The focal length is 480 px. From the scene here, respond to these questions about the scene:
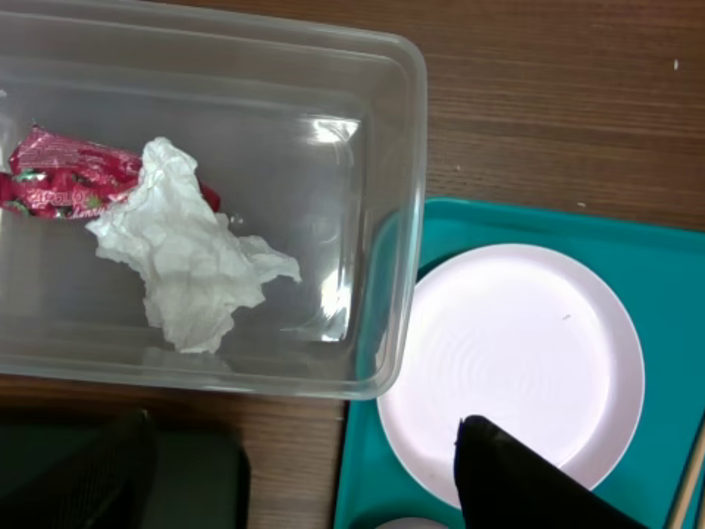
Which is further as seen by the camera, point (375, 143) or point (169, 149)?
point (375, 143)

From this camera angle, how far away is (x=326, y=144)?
0.336 meters

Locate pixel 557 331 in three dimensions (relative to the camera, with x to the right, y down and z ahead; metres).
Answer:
(0.147, 0.048, 0.358)

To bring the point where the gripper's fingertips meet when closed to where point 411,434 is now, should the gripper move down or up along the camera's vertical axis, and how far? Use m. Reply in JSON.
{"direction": "down", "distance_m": 0.084}

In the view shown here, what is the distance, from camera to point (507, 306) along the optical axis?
35.3 cm

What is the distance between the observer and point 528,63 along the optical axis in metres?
0.361

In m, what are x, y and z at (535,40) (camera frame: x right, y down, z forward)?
(0.133, -0.164, 0.361)

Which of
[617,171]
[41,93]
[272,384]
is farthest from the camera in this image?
[617,171]

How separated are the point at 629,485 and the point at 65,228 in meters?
0.445

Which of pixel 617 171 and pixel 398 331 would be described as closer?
pixel 398 331

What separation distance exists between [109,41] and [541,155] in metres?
0.296

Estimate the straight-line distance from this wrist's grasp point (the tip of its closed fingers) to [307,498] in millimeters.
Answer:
276

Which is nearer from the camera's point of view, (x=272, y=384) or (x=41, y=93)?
(x=272, y=384)

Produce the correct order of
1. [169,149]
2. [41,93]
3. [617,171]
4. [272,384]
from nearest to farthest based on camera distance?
1. [272,384]
2. [169,149]
3. [41,93]
4. [617,171]

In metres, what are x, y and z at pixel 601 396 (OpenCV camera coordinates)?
(0.178, 0.095, 0.359)

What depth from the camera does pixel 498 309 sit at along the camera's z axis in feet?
1.153

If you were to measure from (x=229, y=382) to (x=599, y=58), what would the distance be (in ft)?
1.147

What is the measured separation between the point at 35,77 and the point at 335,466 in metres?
0.341

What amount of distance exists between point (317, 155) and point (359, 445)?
0.677ft

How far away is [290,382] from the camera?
0.783ft

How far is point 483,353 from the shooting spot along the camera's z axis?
1.145 feet

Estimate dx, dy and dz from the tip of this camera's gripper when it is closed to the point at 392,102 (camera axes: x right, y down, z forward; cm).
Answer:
(3.2, -12.5, 17.7)

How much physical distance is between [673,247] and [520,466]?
1.208 feet

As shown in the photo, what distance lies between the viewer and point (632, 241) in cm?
36.7

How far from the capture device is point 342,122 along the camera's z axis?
0.337 meters

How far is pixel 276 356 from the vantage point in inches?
12.95

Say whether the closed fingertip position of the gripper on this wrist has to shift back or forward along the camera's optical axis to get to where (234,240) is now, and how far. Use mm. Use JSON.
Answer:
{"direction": "forward", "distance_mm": 196}
